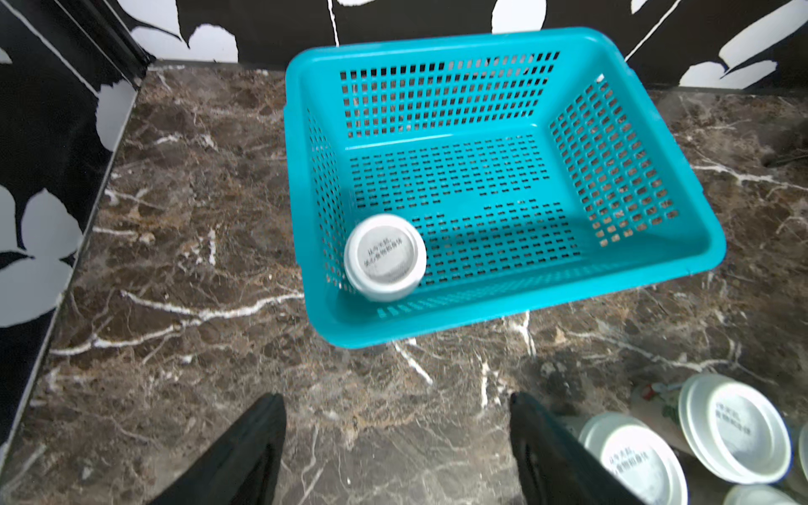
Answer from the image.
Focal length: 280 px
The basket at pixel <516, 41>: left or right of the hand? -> right
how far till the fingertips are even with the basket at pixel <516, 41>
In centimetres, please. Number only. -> 29.2
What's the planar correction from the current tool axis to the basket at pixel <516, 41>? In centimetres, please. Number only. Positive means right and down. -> [12.6, -13.3]
